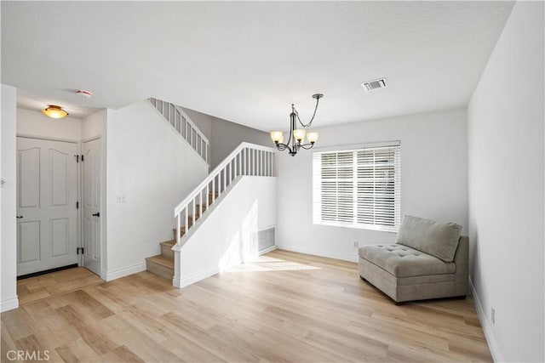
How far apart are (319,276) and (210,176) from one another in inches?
86.5

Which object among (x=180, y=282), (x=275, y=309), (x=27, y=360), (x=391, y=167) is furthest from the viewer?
(x=391, y=167)

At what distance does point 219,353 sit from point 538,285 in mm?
2147

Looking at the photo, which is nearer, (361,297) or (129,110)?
(361,297)

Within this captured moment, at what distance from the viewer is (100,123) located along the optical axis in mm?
3844

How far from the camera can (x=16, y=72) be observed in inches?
98.0

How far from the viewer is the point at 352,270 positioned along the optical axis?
414 centimetres

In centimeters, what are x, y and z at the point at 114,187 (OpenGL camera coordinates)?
(-227, -9, -381)

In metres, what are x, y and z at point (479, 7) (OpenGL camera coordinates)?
(1.22, 1.03, -1.57)

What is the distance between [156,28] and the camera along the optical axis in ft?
5.81

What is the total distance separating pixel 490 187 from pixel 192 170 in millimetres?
4326

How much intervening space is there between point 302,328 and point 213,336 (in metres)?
0.83

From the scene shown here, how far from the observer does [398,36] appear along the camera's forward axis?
1.89 metres

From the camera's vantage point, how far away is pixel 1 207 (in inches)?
109

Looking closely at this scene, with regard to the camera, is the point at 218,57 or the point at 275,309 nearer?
the point at 218,57

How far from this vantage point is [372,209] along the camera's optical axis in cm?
446

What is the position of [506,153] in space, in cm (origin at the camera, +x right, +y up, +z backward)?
(163, 20, -185)

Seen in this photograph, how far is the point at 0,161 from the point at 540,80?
4.33 m

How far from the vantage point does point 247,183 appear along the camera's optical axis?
4.72 m

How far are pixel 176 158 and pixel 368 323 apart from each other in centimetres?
381

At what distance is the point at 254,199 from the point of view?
4.88 metres

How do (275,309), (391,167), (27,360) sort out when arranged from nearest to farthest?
(27,360) < (275,309) < (391,167)
